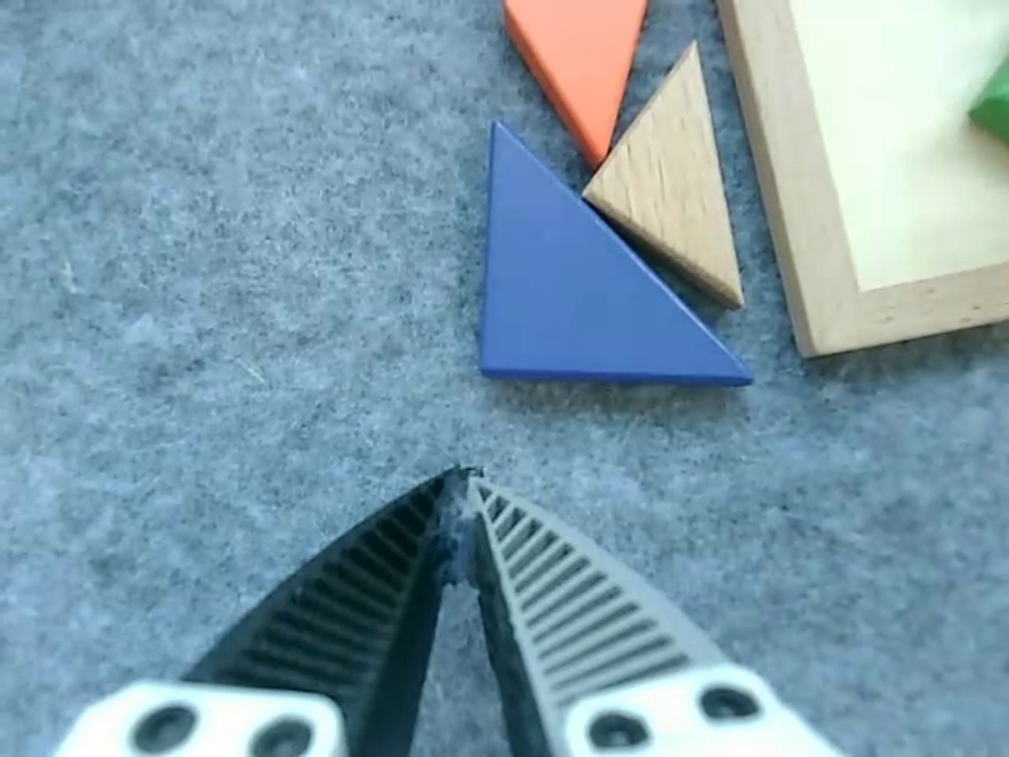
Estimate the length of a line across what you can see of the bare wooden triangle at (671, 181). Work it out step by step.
Actual size ≈ 2.3 cm
Edges: (587, 197), (721, 173)
Size in pixels = √((721 - 587)² + (197 - 173)²) = 136 px
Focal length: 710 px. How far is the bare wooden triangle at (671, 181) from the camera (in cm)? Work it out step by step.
Distance from the camera = focal length · actual size / size in pixels = 710 · 2.3 / 136 = 12.0 cm
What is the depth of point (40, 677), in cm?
13.8
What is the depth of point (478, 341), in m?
0.131
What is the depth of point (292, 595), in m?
0.092
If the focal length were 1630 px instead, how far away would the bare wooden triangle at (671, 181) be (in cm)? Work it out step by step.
Distance from the camera = focal length · actual size / size in pixels = 1630 · 2.3 / 136 = 27.6 cm
